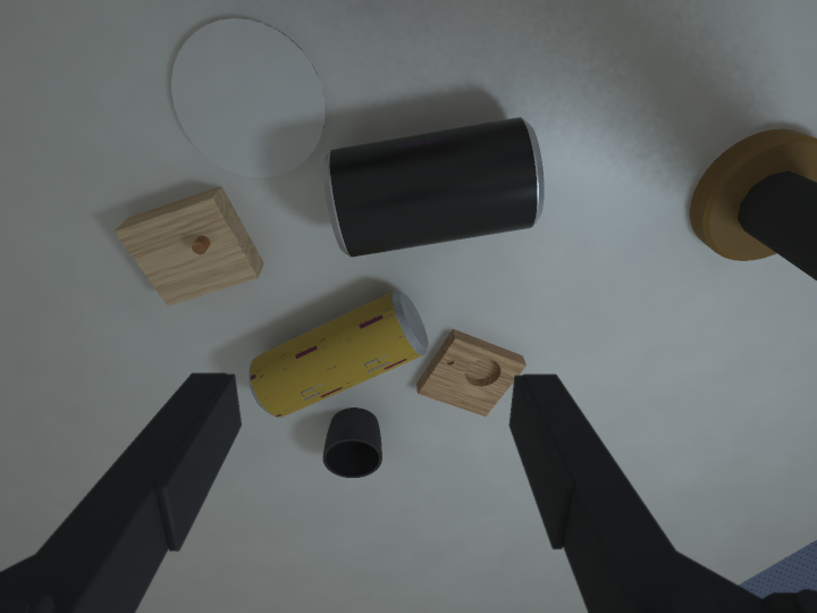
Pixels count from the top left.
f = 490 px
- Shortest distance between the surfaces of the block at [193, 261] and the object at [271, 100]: 1.4 cm
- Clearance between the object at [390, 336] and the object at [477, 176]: 4.3 cm
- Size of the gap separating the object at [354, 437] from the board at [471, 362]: 5.1 cm
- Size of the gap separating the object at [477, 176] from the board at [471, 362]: 10.1 cm
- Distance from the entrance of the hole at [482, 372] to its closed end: 0.9 cm
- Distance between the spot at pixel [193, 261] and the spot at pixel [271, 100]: 12.0 cm
